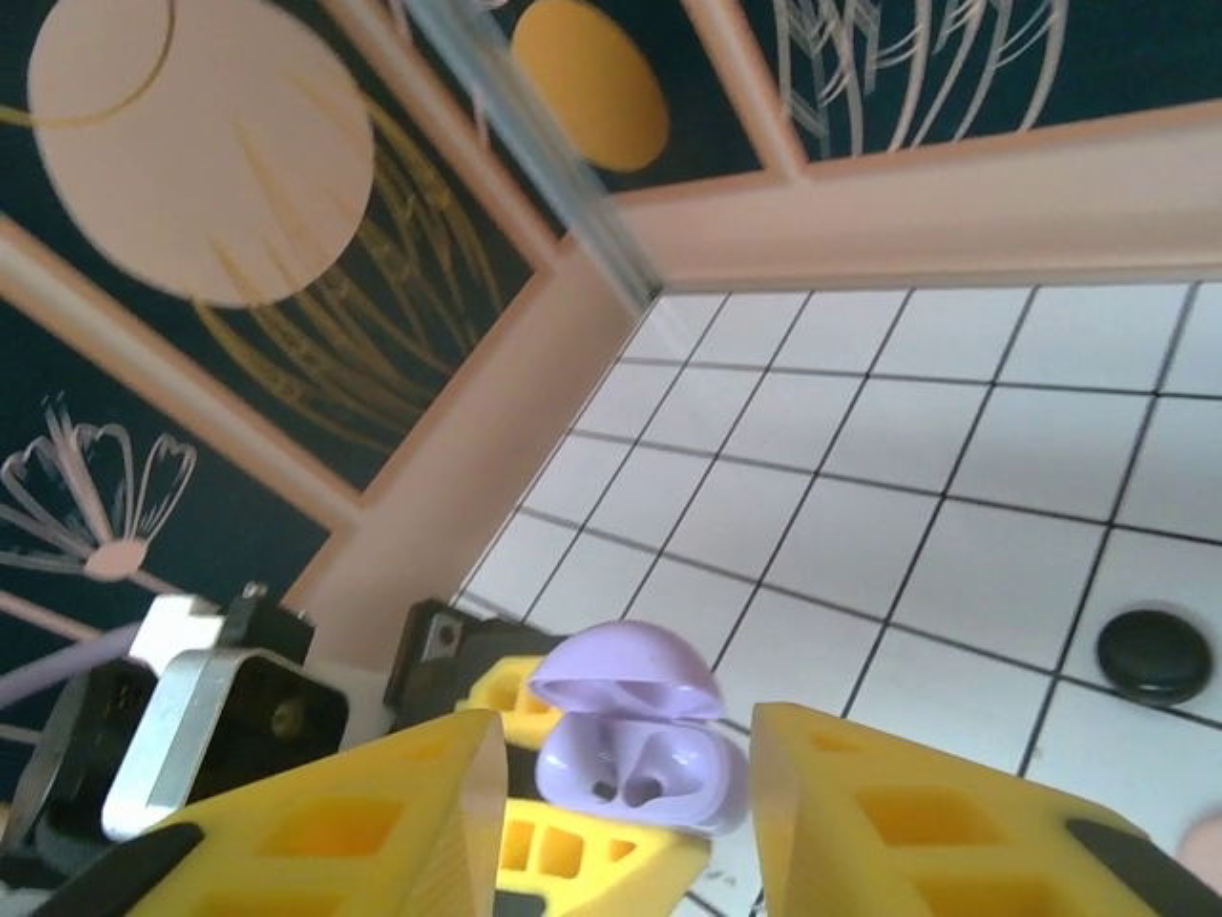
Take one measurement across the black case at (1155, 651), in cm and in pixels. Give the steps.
Actual span ≈ 5.0 cm
Edges: (1155, 608), (1155, 707)
Apparent span = 707 − 608 = 99 px
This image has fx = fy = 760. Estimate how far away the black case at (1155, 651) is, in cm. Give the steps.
Distance from the camera = focal length × actual span ÷ apparent span = 760 × 5.0 ÷ 99 = 38.4 cm
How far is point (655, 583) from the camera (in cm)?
60.9
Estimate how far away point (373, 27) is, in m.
0.673
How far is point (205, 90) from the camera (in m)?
0.598
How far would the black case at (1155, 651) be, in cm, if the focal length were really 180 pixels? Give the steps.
Distance from the camera = focal length × actual span ÷ apparent span = 180 × 5.0 ÷ 99 = 9.1 cm
